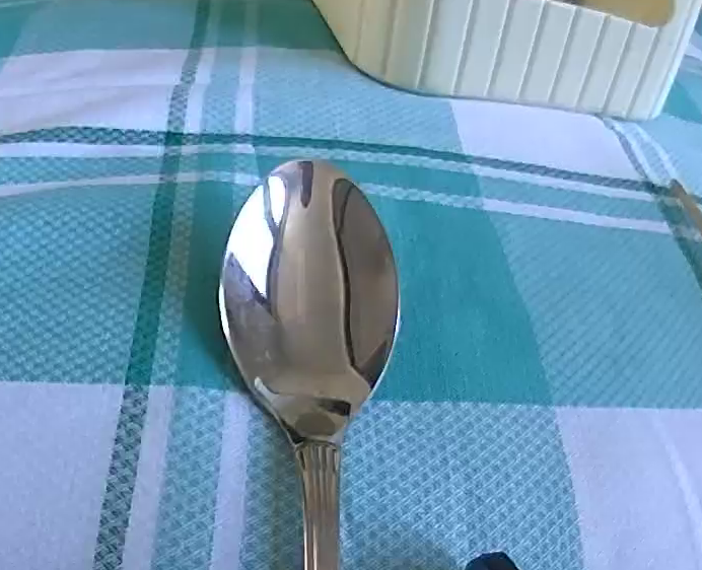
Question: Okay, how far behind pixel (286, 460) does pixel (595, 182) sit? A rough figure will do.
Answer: ~4 inches

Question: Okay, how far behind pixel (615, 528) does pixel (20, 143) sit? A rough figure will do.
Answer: ~2 inches

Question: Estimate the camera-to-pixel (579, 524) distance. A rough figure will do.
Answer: ~5 inches

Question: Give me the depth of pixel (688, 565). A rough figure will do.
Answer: ~5 inches

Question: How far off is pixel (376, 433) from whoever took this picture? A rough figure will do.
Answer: ~5 inches

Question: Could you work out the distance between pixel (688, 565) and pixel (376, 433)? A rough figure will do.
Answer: ~3 inches

